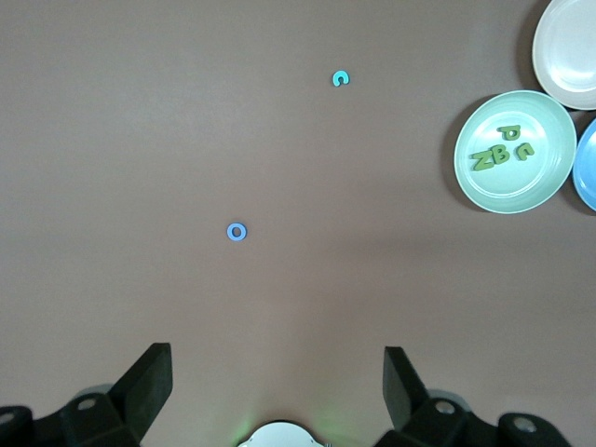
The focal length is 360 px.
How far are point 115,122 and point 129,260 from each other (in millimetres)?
243

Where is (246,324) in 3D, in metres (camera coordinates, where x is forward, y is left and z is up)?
(0.686, 0.104, -0.184)

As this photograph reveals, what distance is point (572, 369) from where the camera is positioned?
704 mm

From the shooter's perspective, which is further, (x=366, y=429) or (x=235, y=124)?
(x=366, y=429)

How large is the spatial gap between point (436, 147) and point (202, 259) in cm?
45.3

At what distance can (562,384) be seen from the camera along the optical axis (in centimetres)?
71.1

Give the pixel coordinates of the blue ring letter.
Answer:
(237, 233)

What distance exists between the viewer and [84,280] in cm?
66.7

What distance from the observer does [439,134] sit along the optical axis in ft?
1.98

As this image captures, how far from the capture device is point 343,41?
1.870ft

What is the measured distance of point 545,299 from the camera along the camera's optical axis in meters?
0.67

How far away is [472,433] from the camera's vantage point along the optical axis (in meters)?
0.10

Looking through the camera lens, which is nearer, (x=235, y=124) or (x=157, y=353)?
(x=157, y=353)

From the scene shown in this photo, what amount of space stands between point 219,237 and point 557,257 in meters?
0.61

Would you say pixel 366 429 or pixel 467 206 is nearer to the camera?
pixel 467 206

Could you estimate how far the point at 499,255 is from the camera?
0.65 meters

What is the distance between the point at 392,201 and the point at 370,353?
0.979 ft

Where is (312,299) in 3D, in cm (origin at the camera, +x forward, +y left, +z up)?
(67.3, -2.1, -13.4)
